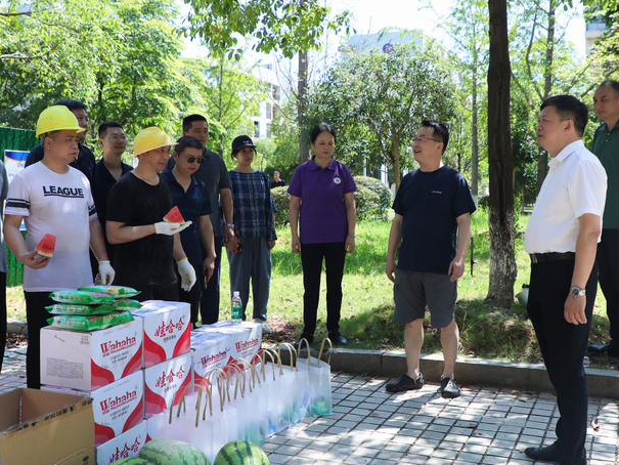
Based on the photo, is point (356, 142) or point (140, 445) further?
point (356, 142)

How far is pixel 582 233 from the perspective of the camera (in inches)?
157

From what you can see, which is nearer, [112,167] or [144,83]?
[112,167]

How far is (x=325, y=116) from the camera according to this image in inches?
967

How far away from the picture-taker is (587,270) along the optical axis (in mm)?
3980

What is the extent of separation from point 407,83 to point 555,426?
1945 cm

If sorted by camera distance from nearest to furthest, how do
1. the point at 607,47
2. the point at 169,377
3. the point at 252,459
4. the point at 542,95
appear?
the point at 252,459 → the point at 169,377 → the point at 607,47 → the point at 542,95

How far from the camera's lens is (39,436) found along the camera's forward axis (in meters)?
3.59

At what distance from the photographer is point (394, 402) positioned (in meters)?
5.93

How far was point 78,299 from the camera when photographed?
415 centimetres

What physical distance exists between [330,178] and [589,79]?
61.9 ft

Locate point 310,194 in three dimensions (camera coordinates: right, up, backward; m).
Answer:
(0.01, 0.43, -7.31)

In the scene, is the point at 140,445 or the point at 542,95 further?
the point at 542,95

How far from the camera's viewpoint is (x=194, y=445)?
435 centimetres

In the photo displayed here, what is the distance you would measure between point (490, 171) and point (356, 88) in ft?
54.1

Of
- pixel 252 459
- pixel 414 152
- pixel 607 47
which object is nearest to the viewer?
pixel 252 459

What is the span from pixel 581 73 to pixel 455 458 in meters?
19.7

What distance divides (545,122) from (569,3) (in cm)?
747

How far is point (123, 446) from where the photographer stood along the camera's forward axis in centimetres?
435

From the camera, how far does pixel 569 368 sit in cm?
418

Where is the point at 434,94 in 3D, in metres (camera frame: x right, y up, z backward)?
(4.49, 4.95, -23.71)

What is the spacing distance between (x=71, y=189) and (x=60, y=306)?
3.63 ft

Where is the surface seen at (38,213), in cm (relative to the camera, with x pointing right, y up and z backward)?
(-197, 14, -491)
